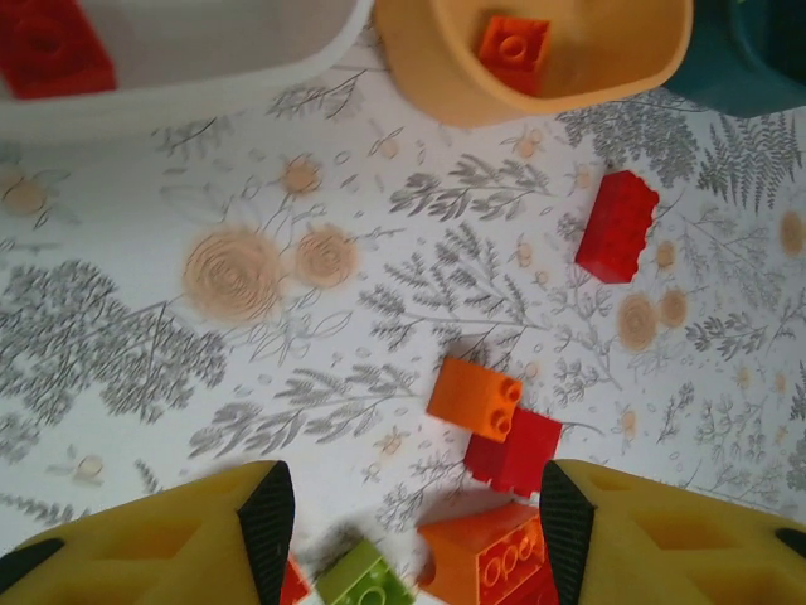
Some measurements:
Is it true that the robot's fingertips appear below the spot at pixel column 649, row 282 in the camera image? Yes.
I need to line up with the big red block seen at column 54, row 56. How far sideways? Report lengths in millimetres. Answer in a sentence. The side-to-side move that centers the gripper on the big red block seen at column 54, row 56 is 118 mm to the left.
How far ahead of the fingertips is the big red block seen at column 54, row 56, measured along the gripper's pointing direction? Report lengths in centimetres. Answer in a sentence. The big red block seen at column 54, row 56 lies ahead of the gripper tips, along the gripper axis, by 10.9 cm.
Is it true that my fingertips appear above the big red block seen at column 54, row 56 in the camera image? No.
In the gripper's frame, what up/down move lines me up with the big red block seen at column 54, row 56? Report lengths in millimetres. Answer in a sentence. The gripper's vertical error to the big red block seen at column 54, row 56, expressed in its own frame, is 75 mm up.
